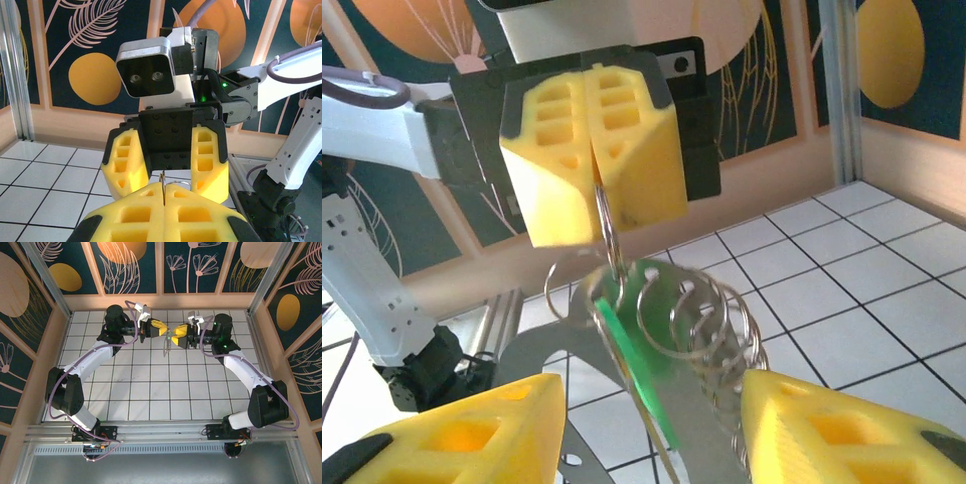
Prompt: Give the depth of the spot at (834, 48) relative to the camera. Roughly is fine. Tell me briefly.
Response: The spot at (834, 48) sits about 70 centimetres away.

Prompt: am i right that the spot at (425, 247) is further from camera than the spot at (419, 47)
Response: Yes.

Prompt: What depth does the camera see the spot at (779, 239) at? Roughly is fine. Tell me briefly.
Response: It's roughly 69 centimetres from the lens.

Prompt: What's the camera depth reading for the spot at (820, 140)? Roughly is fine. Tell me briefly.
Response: I'd say 79 centimetres.

